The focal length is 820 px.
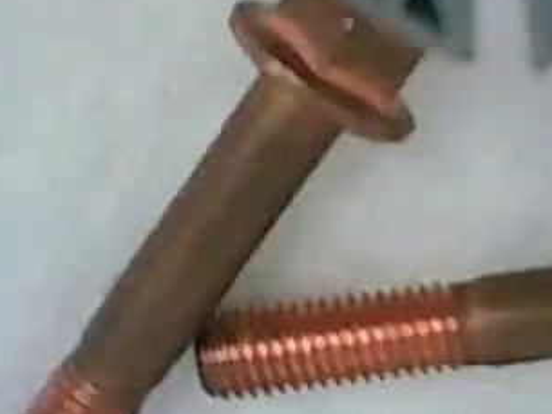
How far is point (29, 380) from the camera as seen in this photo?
0.169m

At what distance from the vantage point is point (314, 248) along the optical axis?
17.1 cm

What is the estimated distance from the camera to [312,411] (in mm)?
163

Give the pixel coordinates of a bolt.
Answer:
(196,273)

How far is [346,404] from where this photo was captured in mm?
163

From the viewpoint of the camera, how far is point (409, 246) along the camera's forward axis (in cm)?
16.9
